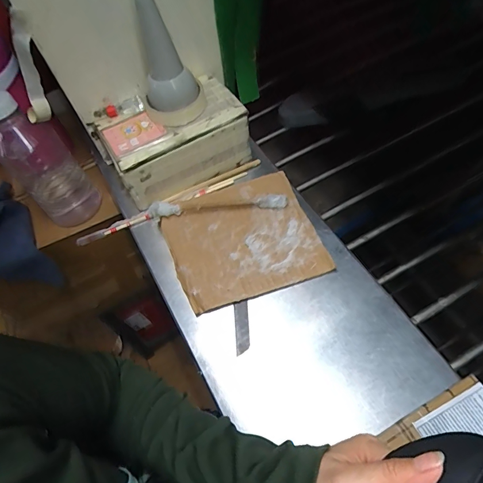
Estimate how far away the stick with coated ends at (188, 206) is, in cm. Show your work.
Edges: (147, 210), (287, 200)
Actual size ≈ 19.3 cm
Size in the image = √((287 - 147)² + (210 - 200)²) = 140 px
Focal length ≈ 360 px
Depth = focal length × actual size / size in the image = 360 × 19.3 / 140 = 49.6 cm
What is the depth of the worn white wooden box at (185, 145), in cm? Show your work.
Edges: (117, 172), (245, 108)
Actual size ≈ 21.0 cm
Size in the image = √((245 - 117)² + (172 - 108)²) = 143 px
Depth = focal length × actual size / size in the image = 360 × 21.0 / 143 = 52.9 cm
